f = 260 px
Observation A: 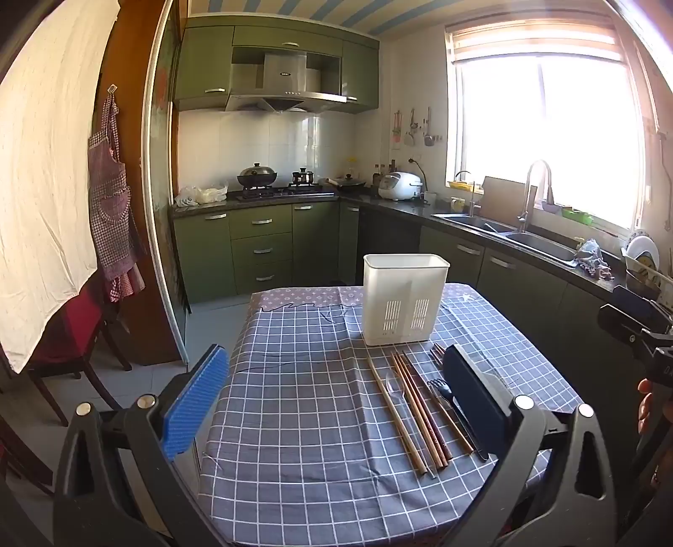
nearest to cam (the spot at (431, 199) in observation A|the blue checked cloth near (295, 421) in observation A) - The blue checked cloth near (295, 421) in observation A
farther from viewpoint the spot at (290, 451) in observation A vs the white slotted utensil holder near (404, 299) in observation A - The white slotted utensil holder near (404, 299) in observation A
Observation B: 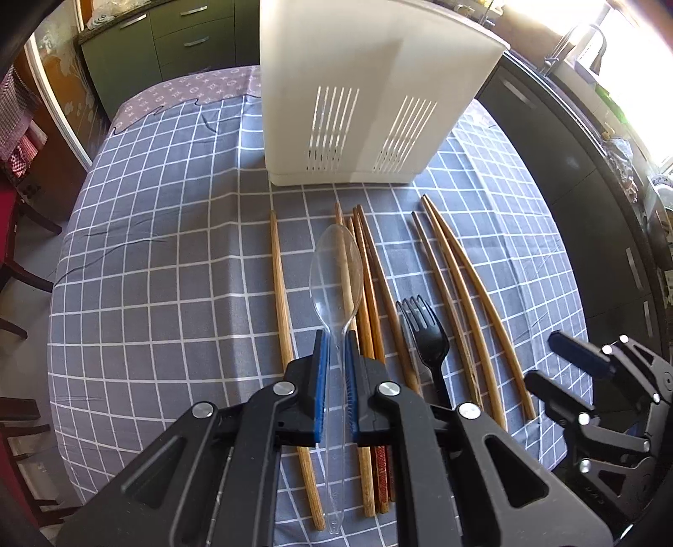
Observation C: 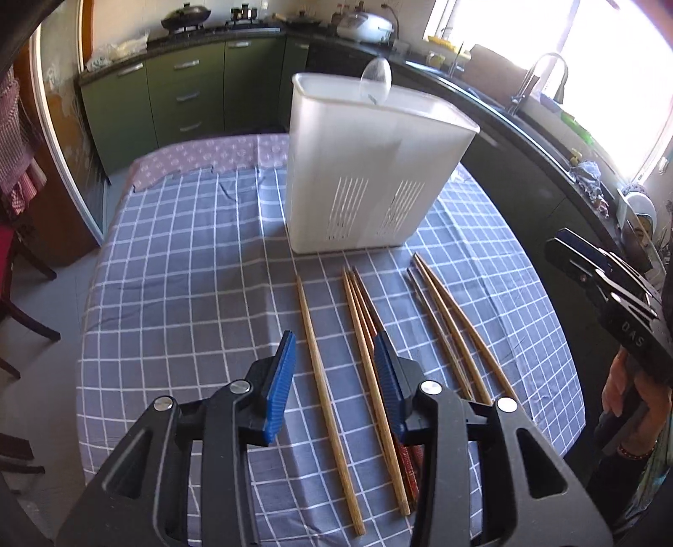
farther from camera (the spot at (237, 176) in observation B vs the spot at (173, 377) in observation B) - The spot at (237, 176) in observation B
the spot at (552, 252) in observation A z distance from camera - 37.4 inches
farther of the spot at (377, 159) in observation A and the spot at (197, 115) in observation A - The spot at (377, 159) in observation A
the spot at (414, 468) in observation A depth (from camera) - 9.3 inches
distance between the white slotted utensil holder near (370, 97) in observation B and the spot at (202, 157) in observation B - 6.4 inches
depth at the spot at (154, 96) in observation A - 34.5 inches
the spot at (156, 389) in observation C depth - 6.3 inches
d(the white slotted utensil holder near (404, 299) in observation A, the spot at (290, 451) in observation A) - 11.6 inches
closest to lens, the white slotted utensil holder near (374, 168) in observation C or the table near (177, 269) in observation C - The white slotted utensil holder
